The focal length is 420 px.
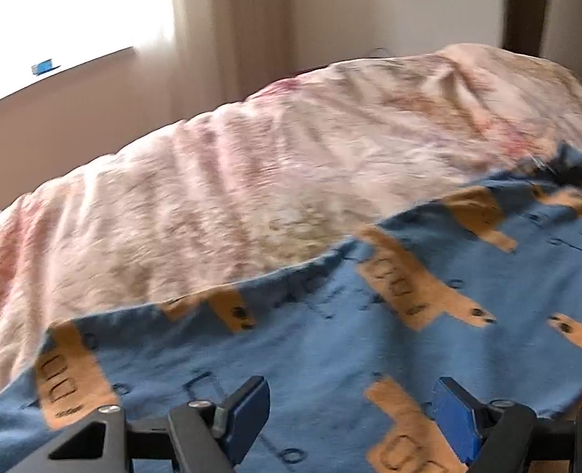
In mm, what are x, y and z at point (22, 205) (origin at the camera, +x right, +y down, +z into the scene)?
(-256, -35, 328)

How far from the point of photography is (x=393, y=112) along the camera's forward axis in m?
0.43

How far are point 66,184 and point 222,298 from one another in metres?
0.23

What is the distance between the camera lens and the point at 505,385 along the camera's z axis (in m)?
0.17

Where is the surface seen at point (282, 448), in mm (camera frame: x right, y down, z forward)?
(-6, 90, 161)

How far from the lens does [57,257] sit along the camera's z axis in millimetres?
272

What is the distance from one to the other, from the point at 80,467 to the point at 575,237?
12.37 inches

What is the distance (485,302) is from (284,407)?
130mm

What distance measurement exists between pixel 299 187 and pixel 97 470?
28.0cm

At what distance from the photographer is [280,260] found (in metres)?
0.27

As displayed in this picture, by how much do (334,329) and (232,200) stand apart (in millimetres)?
147

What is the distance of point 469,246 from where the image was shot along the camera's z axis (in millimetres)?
255

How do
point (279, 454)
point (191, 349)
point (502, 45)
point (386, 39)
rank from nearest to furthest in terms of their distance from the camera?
point (279, 454) → point (191, 349) → point (502, 45) → point (386, 39)

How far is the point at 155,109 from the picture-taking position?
1.52 m

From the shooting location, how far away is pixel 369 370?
0.616ft

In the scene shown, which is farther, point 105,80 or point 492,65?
point 105,80

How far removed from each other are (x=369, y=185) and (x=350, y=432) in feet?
0.68

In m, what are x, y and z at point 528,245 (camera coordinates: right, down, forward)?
(0.163, 0.004, 0.250)

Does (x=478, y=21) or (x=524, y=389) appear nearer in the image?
(x=524, y=389)

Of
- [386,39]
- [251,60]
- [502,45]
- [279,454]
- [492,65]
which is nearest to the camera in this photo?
[279,454]

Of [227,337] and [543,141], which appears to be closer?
[227,337]

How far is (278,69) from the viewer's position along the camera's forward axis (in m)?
1.58

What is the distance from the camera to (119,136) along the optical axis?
58.45 inches
